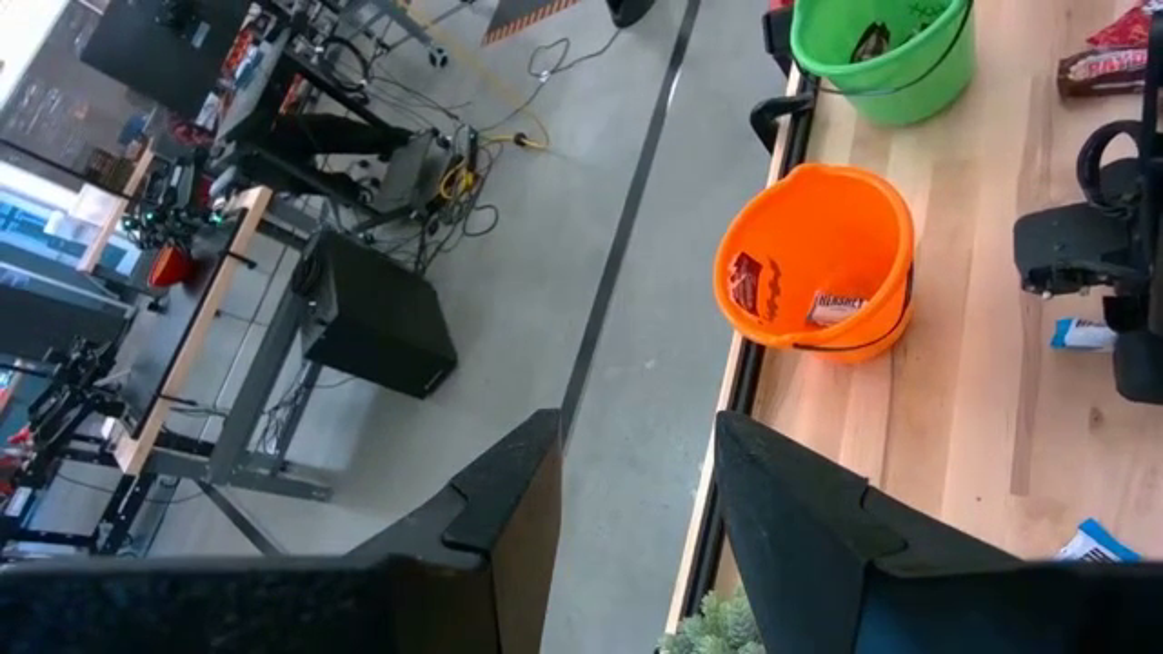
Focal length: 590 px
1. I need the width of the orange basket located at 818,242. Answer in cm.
16.8
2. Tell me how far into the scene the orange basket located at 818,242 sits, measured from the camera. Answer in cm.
57.9
